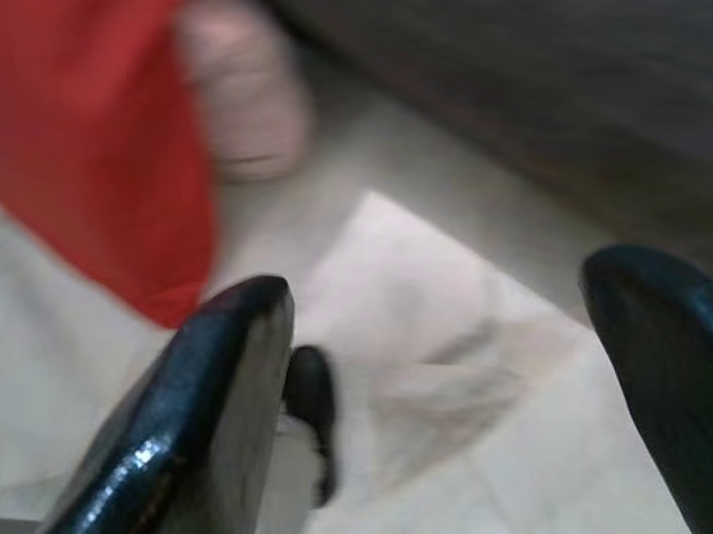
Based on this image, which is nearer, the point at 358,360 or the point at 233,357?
the point at 233,357

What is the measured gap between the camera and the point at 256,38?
367 mm

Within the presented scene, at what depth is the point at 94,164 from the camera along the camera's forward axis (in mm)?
384

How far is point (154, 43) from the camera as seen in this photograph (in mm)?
313

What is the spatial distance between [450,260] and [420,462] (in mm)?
252

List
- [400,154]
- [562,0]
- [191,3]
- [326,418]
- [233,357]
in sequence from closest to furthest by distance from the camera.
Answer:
1. [233,357]
2. [562,0]
3. [191,3]
4. [326,418]
5. [400,154]

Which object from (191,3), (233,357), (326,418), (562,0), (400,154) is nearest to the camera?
(233,357)

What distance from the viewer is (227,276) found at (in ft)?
2.207

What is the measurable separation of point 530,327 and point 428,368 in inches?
5.33

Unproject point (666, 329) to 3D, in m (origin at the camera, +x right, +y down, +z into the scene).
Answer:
(0.045, 0.009, 0.072)

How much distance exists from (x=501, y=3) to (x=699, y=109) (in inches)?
4.12

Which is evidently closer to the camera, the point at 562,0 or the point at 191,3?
the point at 562,0

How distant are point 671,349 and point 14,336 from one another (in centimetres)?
90.5

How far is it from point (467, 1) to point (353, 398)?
0.493 m

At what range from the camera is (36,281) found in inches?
30.43

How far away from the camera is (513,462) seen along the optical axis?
61.6 cm

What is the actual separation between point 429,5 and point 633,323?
242 millimetres

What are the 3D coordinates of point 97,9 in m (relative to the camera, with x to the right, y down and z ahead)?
(-0.146, -0.145, 0.286)

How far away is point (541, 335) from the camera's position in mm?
622

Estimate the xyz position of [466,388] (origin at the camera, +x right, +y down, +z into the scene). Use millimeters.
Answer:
(136, 150, 626)

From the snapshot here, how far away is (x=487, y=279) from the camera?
25.04 inches

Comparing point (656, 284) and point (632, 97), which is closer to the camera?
point (656, 284)

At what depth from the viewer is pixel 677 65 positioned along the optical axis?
0.718 ft
